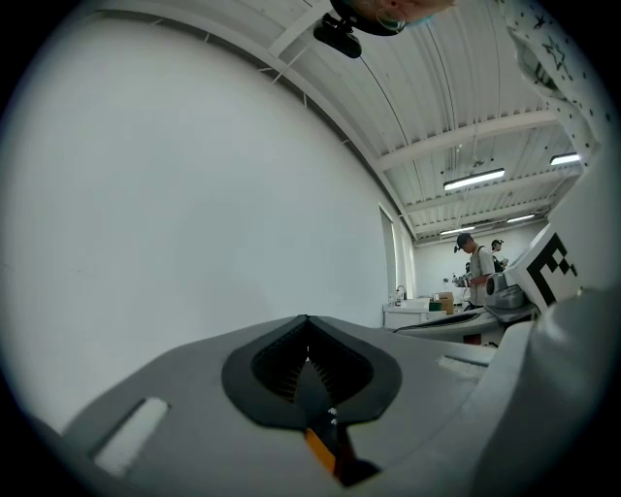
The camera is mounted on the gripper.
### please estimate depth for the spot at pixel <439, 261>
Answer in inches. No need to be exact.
That's 167 in.

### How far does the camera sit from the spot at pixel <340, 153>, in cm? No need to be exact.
It's 145 cm away.

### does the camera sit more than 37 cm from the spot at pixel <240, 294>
Yes.

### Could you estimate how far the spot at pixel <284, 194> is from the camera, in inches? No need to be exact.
That's 30 in.

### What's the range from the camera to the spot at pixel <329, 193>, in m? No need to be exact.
About 1.11 m from the camera.

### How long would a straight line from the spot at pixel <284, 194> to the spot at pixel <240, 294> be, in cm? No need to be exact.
roughly 55 cm

